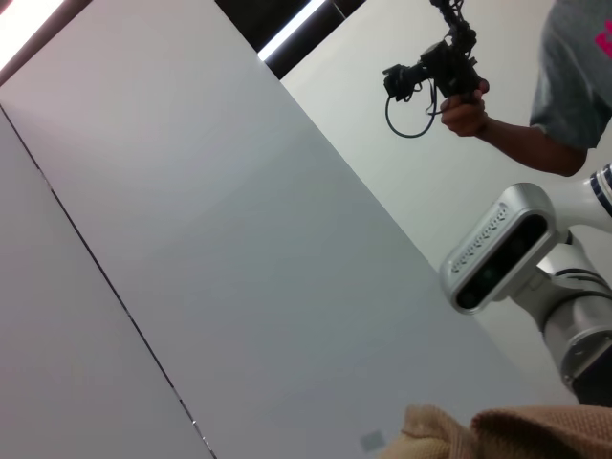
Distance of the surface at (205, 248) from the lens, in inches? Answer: 34.4
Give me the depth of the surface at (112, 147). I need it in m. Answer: 0.937
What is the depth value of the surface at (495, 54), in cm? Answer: 219.0
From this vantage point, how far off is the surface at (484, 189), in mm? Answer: 2181
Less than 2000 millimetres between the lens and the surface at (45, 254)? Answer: Yes.
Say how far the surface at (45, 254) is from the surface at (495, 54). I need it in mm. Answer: 1875
